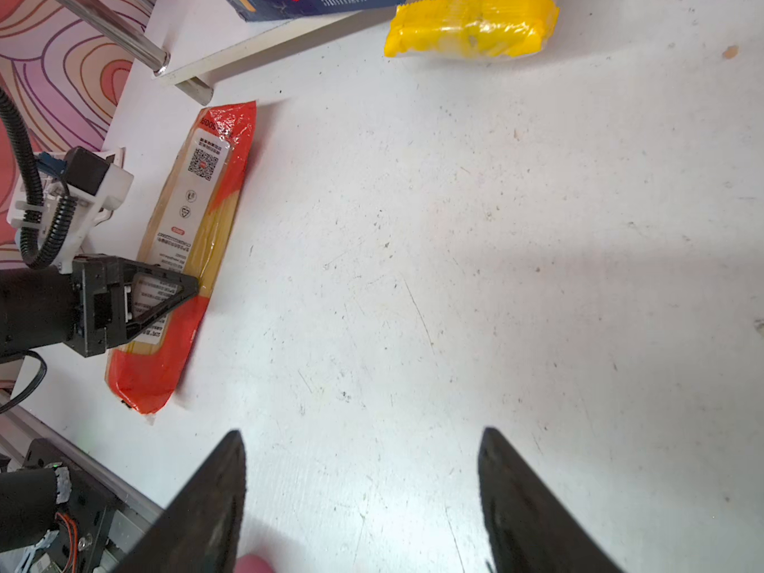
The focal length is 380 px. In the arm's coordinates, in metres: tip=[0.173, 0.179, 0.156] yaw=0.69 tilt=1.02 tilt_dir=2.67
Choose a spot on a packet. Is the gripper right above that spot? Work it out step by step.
Packet: pixel (194, 225)
Going straight down, the gripper lands at: (496, 431)
Error right in the picture: about -0.253 m
Error up in the picture: about 0.169 m
Picture right, in the arm's axes = (cos(yaw), sin(yaw)) = (cos(0.69), sin(0.69)) = (0.771, 0.637)
Picture up, in the arm's axes = (-sin(yaw), cos(yaw)) = (-0.637, 0.771)
Move = error right * picture right + error up * picture up = -0.253 * (0.771, 0.637) + 0.169 * (-0.637, 0.771) = (-0.303, -0.031) m
Target = tip + move = (0.173, 0.179) + (-0.303, -0.031) = (-0.130, 0.148) m
Length of the move = sqrt((-0.303)^2 + (-0.031)^2) = 0.305 m
Lined up (within 0.02 m)? 0.305 >= 0.02, so no
